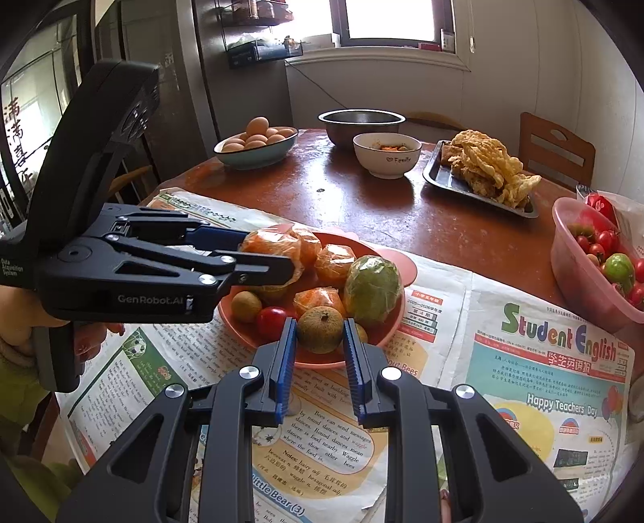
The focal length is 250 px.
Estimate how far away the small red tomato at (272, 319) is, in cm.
19.1
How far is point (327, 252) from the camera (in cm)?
21.0
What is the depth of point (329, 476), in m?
0.11
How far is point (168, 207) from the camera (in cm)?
37.9
